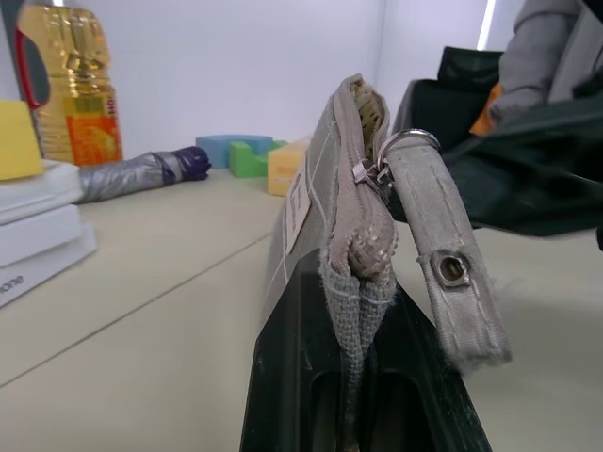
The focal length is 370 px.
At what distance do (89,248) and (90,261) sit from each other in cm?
1.3

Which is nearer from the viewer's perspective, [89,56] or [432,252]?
[432,252]

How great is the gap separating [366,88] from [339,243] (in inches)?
2.87

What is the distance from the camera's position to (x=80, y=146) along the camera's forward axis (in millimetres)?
475

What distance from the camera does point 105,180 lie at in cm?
44.7

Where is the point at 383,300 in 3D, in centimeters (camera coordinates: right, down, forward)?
(1.4, 1.3, 6.5)

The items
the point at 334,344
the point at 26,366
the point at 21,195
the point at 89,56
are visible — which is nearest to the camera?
the point at 334,344

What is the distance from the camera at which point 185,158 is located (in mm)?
530

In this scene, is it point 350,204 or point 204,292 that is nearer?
point 350,204

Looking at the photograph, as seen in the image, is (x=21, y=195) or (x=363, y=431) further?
(x=21, y=195)

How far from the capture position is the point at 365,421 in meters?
0.063

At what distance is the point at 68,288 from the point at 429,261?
0.289 m

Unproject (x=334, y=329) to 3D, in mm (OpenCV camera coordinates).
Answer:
(6, 17, 63)

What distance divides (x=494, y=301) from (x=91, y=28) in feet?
1.903

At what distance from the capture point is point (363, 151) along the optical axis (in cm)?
9.6

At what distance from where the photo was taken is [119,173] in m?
0.461

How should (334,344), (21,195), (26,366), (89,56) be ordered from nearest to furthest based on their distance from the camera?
(334,344) < (26,366) < (21,195) < (89,56)

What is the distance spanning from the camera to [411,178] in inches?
2.90

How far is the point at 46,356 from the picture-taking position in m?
0.209

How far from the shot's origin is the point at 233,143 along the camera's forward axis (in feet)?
1.958

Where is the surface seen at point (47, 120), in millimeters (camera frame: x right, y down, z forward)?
(-318, -135, 464)

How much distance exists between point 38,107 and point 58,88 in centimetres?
4.2

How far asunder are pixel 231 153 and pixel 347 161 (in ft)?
1.753
